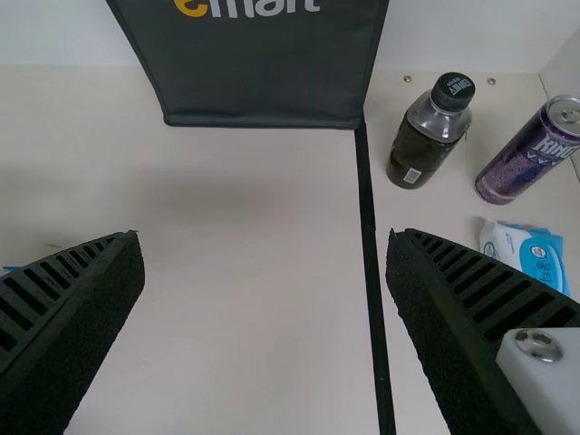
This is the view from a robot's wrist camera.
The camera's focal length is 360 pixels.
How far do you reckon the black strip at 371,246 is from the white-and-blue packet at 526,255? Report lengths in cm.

roughly 17.6 centimeters

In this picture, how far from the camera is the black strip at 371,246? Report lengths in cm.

roughly 46.5 centimeters

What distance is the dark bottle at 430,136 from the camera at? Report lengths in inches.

roughly 15.7 inches

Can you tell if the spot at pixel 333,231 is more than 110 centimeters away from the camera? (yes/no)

no

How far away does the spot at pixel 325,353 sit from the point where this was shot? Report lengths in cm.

roughly 40.9 centimeters

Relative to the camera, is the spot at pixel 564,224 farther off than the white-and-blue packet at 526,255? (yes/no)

yes

